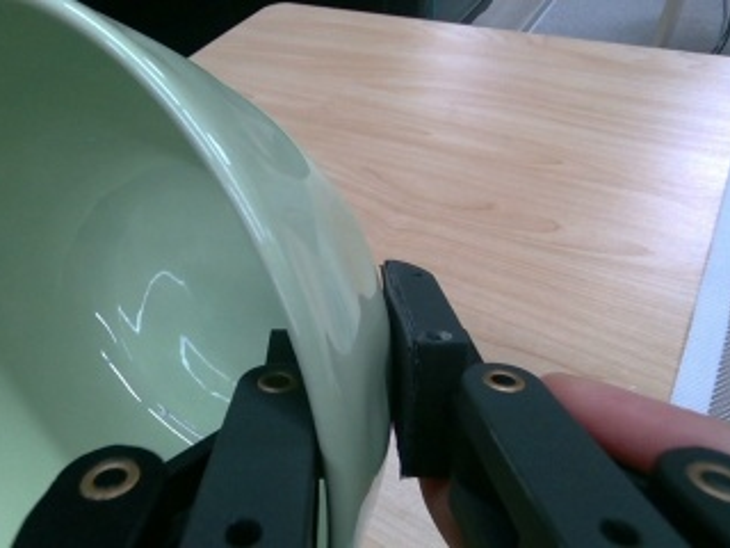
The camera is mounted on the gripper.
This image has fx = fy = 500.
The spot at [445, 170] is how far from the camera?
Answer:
approximately 36.0 cm
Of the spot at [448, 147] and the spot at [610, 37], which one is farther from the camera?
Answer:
the spot at [610, 37]
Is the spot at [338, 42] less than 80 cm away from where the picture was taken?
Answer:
yes
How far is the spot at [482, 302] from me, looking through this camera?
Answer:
approximately 28.2 cm
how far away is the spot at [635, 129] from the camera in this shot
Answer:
approximately 37.2 cm
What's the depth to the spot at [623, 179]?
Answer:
approximately 33.8 cm
